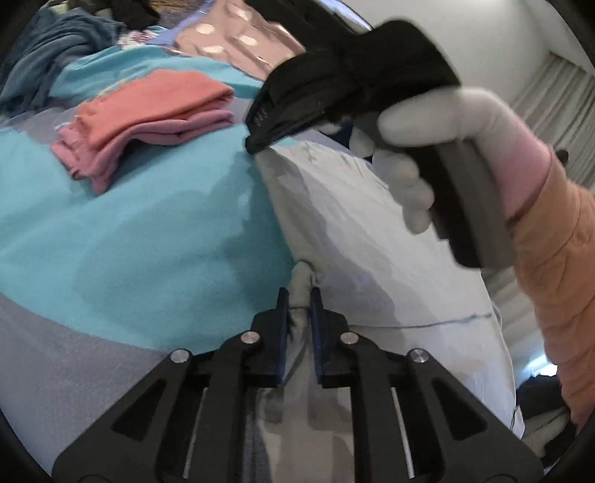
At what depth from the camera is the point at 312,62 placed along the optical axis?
71 millimetres

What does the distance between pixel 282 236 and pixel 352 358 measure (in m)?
0.097

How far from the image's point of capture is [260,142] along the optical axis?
17.5 cm

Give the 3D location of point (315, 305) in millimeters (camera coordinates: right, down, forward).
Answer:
(10, 35, 111)

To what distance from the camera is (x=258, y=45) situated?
621 mm

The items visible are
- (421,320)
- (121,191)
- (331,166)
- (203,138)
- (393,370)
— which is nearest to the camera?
(393,370)

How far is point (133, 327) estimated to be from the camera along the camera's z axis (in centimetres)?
8.6

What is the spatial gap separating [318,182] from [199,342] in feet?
0.579

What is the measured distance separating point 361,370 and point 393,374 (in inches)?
0.56

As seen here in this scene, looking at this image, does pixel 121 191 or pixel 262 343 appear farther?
pixel 121 191

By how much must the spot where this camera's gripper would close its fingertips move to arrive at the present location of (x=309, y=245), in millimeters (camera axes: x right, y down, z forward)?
(9, -28, 26)

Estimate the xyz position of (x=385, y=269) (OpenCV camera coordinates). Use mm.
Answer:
(78, 29, 187)

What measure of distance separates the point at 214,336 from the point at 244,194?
0.106m

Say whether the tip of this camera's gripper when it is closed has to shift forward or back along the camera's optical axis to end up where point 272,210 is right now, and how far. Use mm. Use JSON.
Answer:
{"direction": "forward", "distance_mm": 35}

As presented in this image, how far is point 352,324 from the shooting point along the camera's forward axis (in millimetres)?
135

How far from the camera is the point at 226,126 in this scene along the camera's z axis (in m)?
0.235

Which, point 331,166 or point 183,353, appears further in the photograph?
point 331,166

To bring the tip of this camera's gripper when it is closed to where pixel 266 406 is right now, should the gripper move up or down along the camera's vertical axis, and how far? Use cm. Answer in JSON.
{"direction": "down", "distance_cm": 4.5}

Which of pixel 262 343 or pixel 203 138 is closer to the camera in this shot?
pixel 262 343

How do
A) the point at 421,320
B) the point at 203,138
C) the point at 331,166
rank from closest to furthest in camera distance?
1. the point at 421,320
2. the point at 203,138
3. the point at 331,166

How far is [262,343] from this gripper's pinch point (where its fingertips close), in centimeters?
5.1

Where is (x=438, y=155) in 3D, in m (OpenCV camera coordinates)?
(0.070, -0.039, 0.092)

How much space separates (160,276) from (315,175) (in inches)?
6.77

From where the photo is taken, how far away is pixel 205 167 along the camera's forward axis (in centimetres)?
17.6

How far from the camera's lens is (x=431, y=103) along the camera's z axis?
7.2cm

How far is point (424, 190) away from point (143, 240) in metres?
0.165

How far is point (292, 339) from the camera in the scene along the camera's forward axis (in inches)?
4.32
